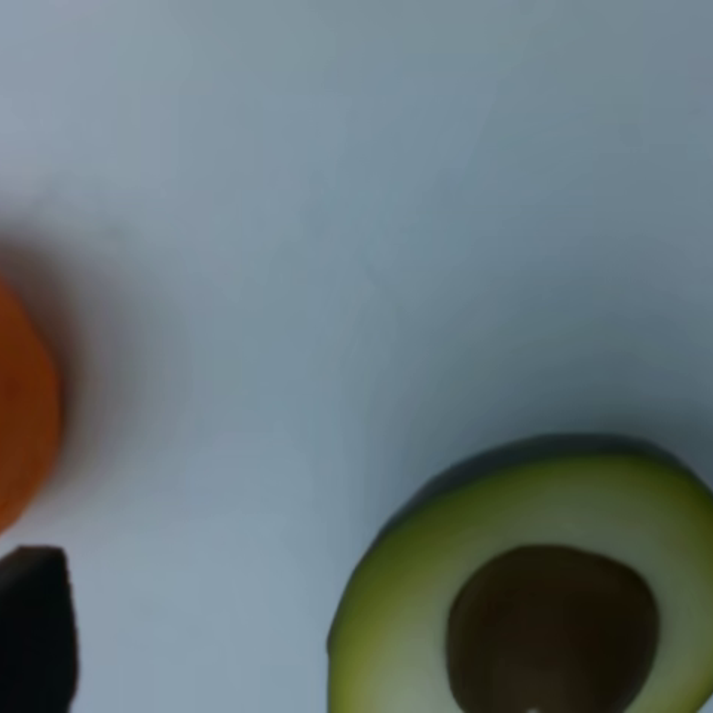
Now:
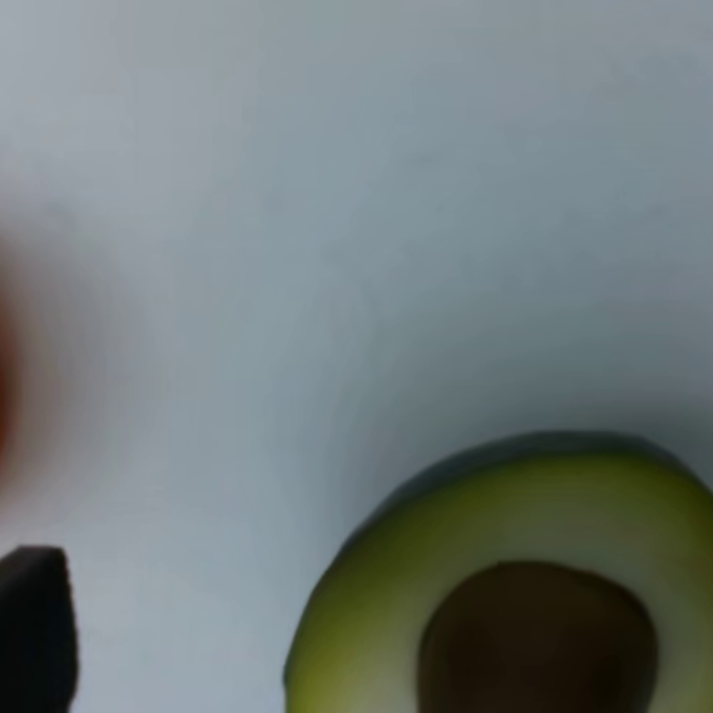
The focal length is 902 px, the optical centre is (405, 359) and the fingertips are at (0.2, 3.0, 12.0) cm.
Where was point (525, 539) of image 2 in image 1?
[543, 528]
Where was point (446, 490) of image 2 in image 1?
[472, 489]
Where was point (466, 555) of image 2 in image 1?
[491, 543]
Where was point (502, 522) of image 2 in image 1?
[523, 513]
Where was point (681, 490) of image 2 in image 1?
[681, 489]
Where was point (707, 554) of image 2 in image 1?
[704, 544]
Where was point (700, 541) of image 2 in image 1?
[697, 532]
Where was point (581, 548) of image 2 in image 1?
[593, 535]
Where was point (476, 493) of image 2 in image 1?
[499, 490]
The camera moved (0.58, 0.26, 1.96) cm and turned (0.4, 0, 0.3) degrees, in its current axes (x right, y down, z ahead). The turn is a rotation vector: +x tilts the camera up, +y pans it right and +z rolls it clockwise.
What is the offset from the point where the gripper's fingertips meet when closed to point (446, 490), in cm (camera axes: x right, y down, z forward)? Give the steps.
Same point in image 1: (472, 489)
Lens distortion: small
Corrected for the turn = (472, 489) rotated by (-0.4, 0, -0.3) degrees = (473, 495)
Shift in x = 473 - 446 = 27 px
Pixels from centre = 473 - 405 = 68 px
Depth = (focal length * move right - pixels from centre * move ahead) / shift = (902 * 0.58 - 68 * 1.96) / 27 = (523.16 - 133.28) / 27 = 389.88 / 27 = 14.4 cm
Right of the camera = (x - centre x) * depth / focal length = (446 - 405) * 14.4 / 902 = 0.7 cm
Down from the camera = (y - centre y) * depth / focal length = (490 - 359) * 14.4 / 902 = 2.1 cm
Offset = (right, down, depth) - fingertips = (0.7, 2.1, 14.4) - (0.2, 3.0, 12.0) = (0.5, -0.9, 2.4) cm
Between the fingers? no
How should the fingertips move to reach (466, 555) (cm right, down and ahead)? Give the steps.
Same point in image 1: (491, 543)
Lens distortion: small
Corrected for the turn = (491, 543) rotated by (-0.4, 0, -0.3) degrees = (492, 549)
Shift in x = 492 - 466 = 26 px
Pixels from centre = 492 - 405 = 87 px
Depth = (focal length * move right - pixels from centre * move ahead) / shift = (902 * 0.58 - 87 * 1.96) / 26 = (523.16 - 170.52) / 26 = 352.64 / 26 = 13.6 cm
Right of the camera = (x - centre x) * depth / focal length = (466 - 405) * 13.6 / 902 = 0.9 cm
Down from the camera = (y - centre y) * depth / focal length = (555 - 359) * 13.6 / 902 = 3.0 cm
Offset = (right, down, depth) - fingertips = (0.9, 3.0, 13.6) - (0.2, 3.0, 12.0) = (0.7, 0.0, 1.6) cm
Between the fingers? maybe
